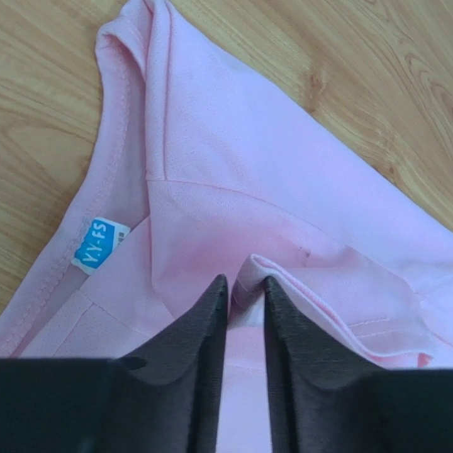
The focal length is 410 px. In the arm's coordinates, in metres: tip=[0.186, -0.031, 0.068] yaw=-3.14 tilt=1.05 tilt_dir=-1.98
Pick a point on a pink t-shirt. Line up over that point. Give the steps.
Pink t-shirt: pixel (237, 160)
Spot straight below the gripper: (183, 274)
Error right in the picture ≈ 0.028 m
Error up in the picture ≈ 0.058 m
Picture right, in the arm's axes = (cos(yaw), sin(yaw)) = (cos(-3.14), sin(-3.14)) = (-1.000, -0.002)
Picture up, in the arm's axes = (-sin(yaw), cos(yaw)) = (0.002, -1.000)
Move = error right × picture right + error up × picture up = 0.028 × (-1.000, -0.002) + 0.058 × (0.002, -1.000) = (-0.028, -0.058) m
New position = tip + move = (0.186, -0.031) + (-0.028, -0.058) = (0.158, -0.089) m
Distance to move = √((-0.028)² + (-0.058)²) = 0.064 m
Lined up before moving (within 0.02 m)? 0.064 ≥ 0.02, so no
